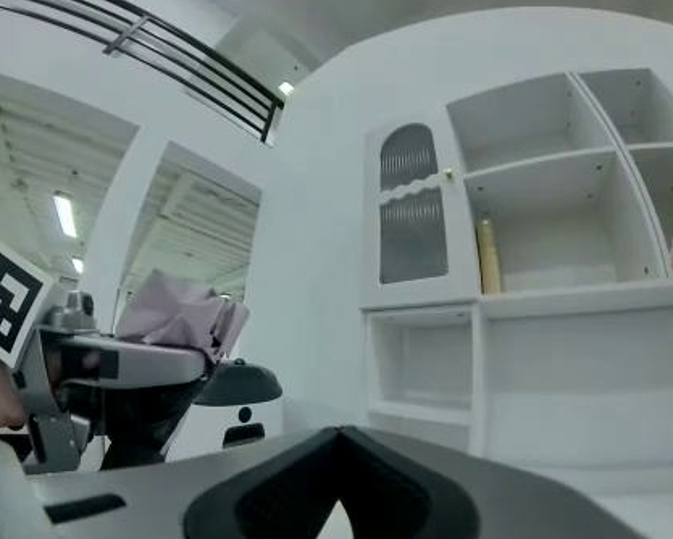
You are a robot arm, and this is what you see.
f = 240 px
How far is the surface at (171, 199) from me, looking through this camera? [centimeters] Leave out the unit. 223.2
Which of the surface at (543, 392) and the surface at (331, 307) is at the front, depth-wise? surface at (543, 392)
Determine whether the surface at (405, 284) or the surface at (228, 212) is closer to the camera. surface at (405, 284)
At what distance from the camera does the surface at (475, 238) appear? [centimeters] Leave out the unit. 58.0
